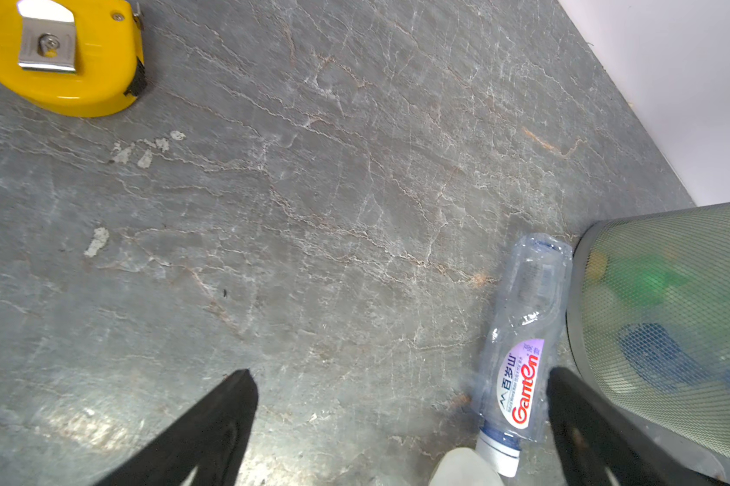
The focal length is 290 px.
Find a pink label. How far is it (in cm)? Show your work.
Position in the image: (518, 369)
Edge pixels: (498, 378), (534, 384)
Apparent size = √((534 − 498)² + (384 − 378)²) = 36 px
True size ≈ 2.7 cm
Distance from the camera = focal length × true size / apparent size = 290 × 2.7 / 36 = 21.8 cm
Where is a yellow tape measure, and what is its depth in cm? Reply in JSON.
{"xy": [56, 42], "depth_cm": 13.9}
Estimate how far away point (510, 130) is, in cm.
31.8
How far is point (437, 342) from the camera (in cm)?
25.2
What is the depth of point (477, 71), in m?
0.302
